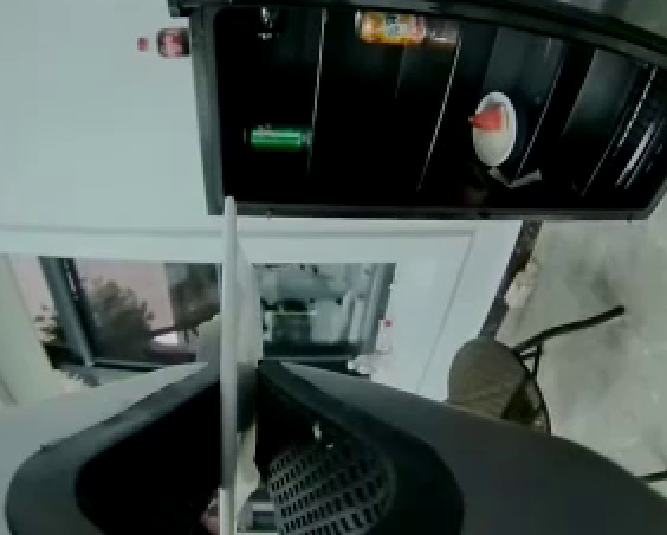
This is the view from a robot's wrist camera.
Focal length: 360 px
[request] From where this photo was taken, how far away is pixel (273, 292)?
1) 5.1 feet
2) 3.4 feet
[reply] 1
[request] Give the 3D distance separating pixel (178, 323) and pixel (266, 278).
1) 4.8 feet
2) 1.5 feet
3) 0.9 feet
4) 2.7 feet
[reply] 2
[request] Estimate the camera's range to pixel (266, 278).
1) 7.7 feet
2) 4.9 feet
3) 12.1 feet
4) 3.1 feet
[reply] 2
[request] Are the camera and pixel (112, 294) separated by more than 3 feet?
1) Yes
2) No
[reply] 1
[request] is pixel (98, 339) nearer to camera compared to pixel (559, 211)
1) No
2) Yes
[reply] 1
